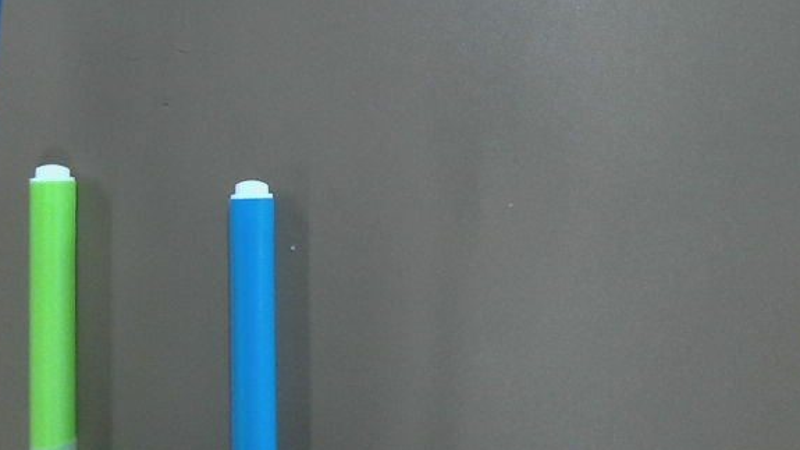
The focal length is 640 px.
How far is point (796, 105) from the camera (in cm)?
23.4
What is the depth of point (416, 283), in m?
0.233
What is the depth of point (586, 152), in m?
0.235
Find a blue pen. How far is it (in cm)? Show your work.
Position in the image: (252, 257)
Opposite edges: (231, 323), (273, 323)
Apparent size = 273 - 231 = 42 px
Physical size ≈ 1.4 cm
Distance from the camera = focal length × physical size / apparent size = 640 × 1.4 / 42 = 21.3 cm
